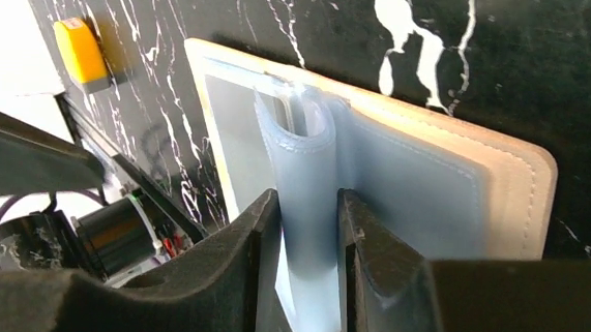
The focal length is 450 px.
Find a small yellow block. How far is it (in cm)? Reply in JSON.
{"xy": [78, 42], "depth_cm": 33.5}
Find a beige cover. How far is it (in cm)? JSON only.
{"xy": [520, 166], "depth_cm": 9.4}
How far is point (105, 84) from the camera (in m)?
0.36
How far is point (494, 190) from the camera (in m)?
0.10
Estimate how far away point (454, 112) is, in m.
0.11
